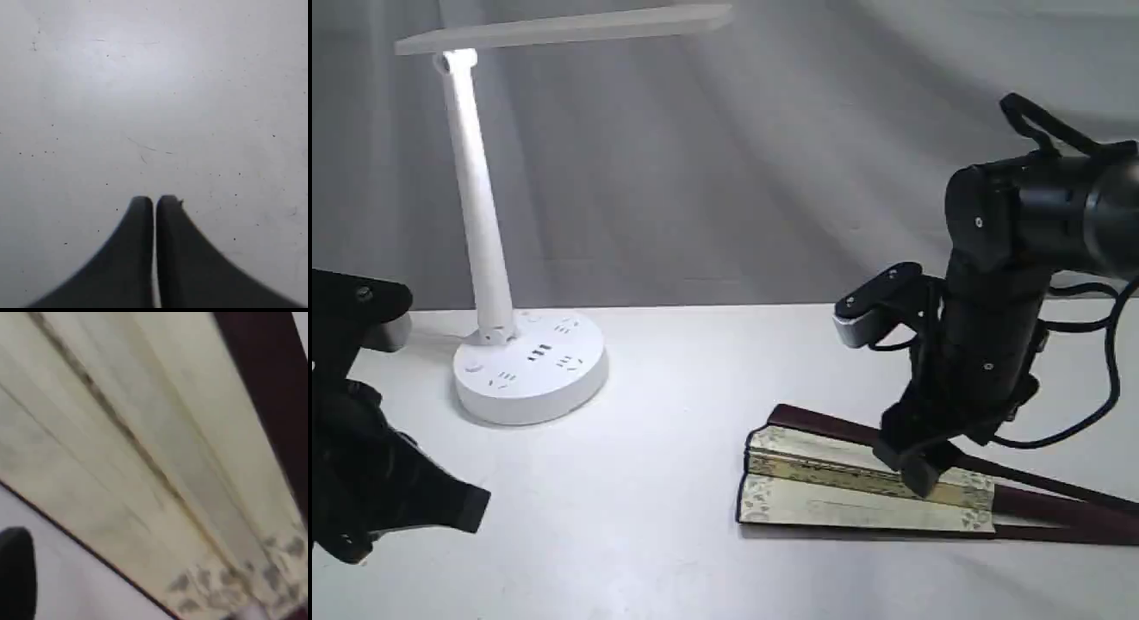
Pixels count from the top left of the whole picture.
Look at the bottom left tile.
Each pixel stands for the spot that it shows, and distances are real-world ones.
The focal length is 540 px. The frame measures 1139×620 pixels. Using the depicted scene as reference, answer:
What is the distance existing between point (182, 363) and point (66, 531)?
6.4cm

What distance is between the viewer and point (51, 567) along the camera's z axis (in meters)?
0.174

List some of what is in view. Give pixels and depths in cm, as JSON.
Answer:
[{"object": "fan", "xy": [123, 403], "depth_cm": 16.1}]

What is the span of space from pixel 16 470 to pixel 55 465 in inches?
0.47

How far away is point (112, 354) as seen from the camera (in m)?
0.158

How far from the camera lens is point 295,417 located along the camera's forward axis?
0.538 ft

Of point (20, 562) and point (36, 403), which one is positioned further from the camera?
point (36, 403)

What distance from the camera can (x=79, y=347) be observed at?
157 millimetres

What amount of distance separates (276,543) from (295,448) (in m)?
0.032

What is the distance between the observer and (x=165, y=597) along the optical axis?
17.8cm

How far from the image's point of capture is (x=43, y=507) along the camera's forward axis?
0.554 ft

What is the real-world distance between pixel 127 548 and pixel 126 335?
6.7 centimetres

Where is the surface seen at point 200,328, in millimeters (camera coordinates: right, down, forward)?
(14, -41, 157)

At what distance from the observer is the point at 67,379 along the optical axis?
6.26 inches

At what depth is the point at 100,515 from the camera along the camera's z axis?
0.170 metres

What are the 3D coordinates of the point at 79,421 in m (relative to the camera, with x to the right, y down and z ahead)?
(-0.022, -0.014, 0.162)

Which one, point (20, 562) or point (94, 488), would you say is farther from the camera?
point (94, 488)

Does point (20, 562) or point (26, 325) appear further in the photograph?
point (26, 325)
